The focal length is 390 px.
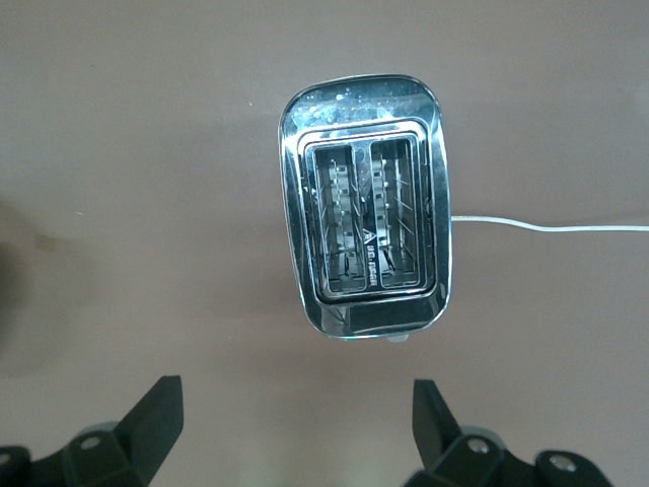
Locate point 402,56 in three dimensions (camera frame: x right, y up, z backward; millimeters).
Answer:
(97, 245, -506)

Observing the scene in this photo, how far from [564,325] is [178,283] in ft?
1.891

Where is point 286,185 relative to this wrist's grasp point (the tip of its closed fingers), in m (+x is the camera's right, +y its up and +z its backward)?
(-0.027, 0.115, -0.201)

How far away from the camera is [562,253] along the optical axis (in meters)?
0.556

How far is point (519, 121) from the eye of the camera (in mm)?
520

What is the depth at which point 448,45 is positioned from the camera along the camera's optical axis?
50.2cm

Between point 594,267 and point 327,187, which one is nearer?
point 327,187

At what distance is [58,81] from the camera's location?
52.3 cm

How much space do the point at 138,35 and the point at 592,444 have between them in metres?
0.905

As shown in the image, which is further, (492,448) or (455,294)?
(455,294)

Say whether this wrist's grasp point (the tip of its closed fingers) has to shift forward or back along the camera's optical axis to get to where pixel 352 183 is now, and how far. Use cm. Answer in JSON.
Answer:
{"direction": "forward", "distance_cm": 20.2}

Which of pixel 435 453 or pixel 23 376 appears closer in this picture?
pixel 435 453

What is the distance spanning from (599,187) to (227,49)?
536mm

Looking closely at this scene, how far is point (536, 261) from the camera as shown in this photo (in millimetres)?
560

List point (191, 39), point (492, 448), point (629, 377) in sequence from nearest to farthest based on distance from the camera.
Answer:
point (492, 448)
point (191, 39)
point (629, 377)

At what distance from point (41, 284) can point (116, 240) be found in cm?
14.1

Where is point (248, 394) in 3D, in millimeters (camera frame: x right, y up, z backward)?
(-123, -236, -618)

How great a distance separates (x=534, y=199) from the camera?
54.1cm

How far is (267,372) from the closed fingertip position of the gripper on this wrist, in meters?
0.474

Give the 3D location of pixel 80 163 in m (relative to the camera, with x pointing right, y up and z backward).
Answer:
(-0.346, 0.114, -0.546)

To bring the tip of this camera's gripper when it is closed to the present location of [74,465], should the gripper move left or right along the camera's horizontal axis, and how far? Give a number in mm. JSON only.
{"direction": "left", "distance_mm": 52}

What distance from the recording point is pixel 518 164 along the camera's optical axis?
532 mm

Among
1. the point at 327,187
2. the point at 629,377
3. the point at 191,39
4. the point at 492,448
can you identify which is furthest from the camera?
the point at 629,377

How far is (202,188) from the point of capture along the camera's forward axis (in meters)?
0.550

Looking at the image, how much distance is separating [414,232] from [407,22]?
0.299 meters

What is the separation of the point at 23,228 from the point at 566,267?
79.0 cm

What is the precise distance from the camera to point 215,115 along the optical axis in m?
0.528
